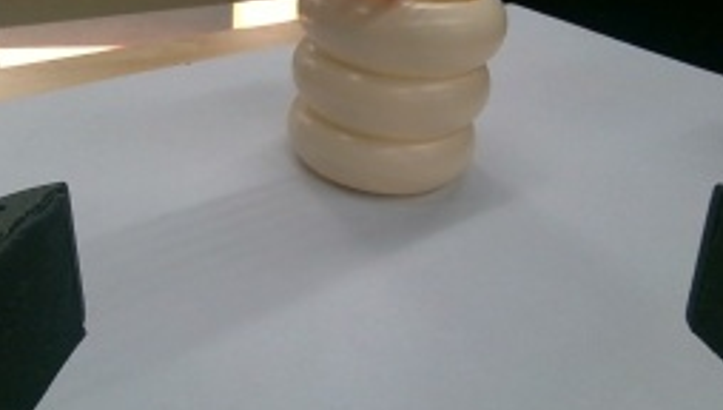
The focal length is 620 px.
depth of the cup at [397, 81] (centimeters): 28.6
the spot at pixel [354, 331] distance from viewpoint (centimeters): 24.2
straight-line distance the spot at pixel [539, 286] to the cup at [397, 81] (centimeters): 11.2
